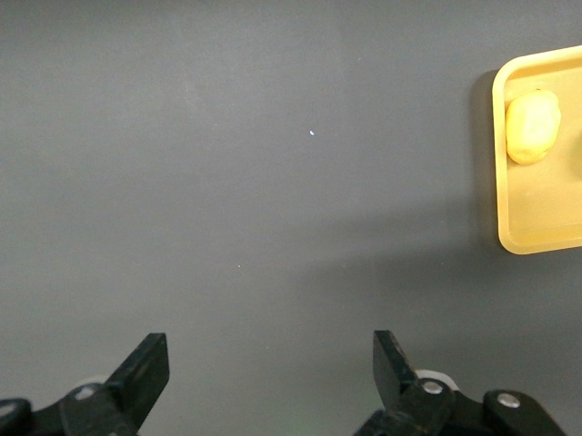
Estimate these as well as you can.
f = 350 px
Work out how far the potato located at (532, 126) is from the camera's viewpoint. Tell me briefly.
The potato located at (532, 126) is at a depth of 438 mm.
how far between the potato located at (532, 126) and the surface at (474, 302)
Tell me briefly.
The Euclidean distance from the potato located at (532, 126) to the surface at (474, 302) measures 269 mm.
depth from camera for the surface at (141, 242)
Tell me briefly.
The camera is separated from the surface at (141, 242) by 538 mm.
how far away is the surface at (141, 242) from the surface at (532, 118)
Tell me briefly.
As the crow flies, the surface at (532, 118) to the surface at (141, 242) is 565 mm.
